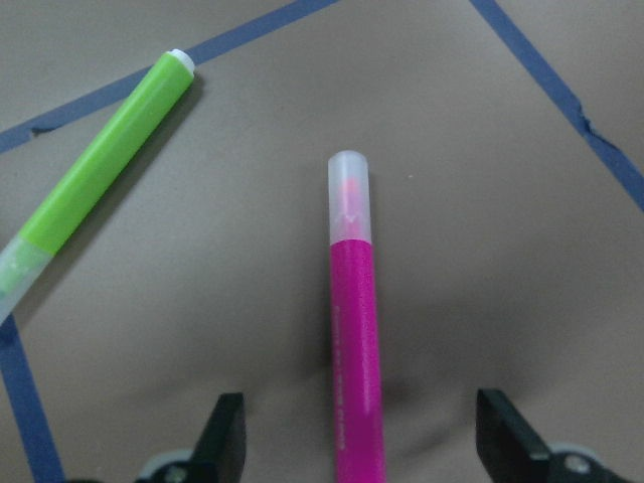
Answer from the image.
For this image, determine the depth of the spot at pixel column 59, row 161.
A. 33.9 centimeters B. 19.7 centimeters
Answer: B. 19.7 centimeters
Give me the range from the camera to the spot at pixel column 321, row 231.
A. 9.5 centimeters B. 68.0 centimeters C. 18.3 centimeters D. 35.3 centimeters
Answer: C. 18.3 centimeters
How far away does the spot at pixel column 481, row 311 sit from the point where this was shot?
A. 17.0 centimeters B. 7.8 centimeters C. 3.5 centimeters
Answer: A. 17.0 centimeters
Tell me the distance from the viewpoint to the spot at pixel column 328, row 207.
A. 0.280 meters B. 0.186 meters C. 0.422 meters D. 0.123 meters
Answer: B. 0.186 meters
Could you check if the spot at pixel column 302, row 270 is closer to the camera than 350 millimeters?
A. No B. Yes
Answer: B. Yes
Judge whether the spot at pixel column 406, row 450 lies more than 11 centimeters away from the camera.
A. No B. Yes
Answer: B. Yes
